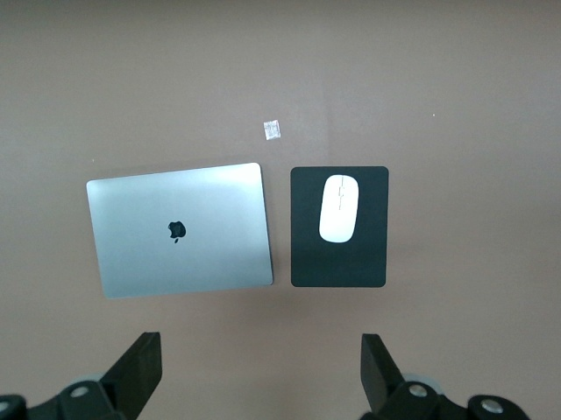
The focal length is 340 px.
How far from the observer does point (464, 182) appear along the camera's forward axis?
0.559m

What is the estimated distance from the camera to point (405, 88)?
21.55 inches

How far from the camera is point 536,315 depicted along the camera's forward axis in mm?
579

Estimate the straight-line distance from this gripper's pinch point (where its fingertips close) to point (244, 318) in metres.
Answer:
0.461

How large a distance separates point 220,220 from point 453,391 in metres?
0.514

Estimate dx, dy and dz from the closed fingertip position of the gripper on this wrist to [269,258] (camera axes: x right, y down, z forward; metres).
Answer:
(-0.013, 0.014, 0.415)

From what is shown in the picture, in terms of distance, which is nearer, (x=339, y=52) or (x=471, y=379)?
(x=339, y=52)

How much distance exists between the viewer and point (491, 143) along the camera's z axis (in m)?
0.550

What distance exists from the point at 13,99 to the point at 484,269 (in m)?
0.857

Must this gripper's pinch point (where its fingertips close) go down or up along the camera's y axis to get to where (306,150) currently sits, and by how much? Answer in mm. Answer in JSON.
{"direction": "up", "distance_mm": 167}

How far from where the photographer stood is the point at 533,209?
559 mm

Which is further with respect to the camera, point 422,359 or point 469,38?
point 422,359

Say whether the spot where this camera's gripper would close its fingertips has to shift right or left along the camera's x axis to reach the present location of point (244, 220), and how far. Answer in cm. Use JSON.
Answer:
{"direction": "left", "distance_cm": 5.5}

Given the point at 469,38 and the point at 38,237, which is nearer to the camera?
the point at 469,38

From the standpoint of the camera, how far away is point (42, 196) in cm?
59.7

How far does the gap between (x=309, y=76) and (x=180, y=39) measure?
22.2 cm

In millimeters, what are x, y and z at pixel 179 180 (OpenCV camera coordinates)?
(-175, -56, 571)

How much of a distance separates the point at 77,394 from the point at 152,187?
50.8cm

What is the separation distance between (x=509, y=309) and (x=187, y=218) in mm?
575

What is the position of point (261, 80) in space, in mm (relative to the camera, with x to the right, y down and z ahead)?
(-35, -220, 557)

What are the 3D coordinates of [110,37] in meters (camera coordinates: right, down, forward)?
(-0.288, -0.294, 0.560)

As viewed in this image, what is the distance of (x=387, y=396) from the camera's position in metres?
0.112

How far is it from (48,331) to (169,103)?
0.476m

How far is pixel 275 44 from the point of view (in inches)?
21.62

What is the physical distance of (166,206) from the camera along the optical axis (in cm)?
57.7
